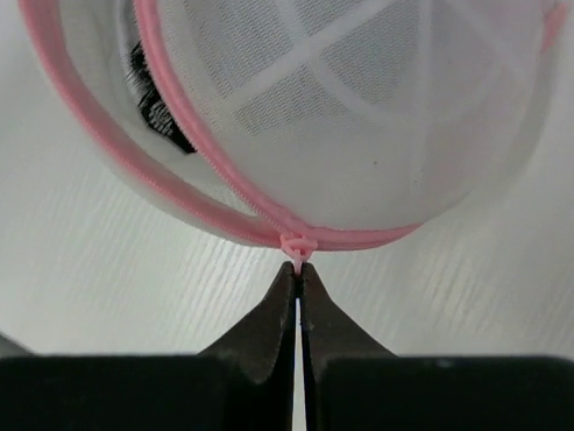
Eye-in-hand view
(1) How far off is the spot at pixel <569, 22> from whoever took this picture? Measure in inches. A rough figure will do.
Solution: 8 in
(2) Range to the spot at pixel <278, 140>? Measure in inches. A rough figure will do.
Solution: 5 in
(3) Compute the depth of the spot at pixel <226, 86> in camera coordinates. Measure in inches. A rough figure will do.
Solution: 5 in
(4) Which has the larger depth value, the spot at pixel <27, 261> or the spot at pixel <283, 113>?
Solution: the spot at pixel <27, 261>
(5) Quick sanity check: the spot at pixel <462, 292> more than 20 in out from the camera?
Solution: no
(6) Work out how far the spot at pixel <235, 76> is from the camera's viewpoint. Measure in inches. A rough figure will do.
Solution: 5 in
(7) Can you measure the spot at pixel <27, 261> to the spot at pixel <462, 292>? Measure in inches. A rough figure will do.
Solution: 10 in
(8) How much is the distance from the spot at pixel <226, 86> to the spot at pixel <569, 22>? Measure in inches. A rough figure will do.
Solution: 7 in
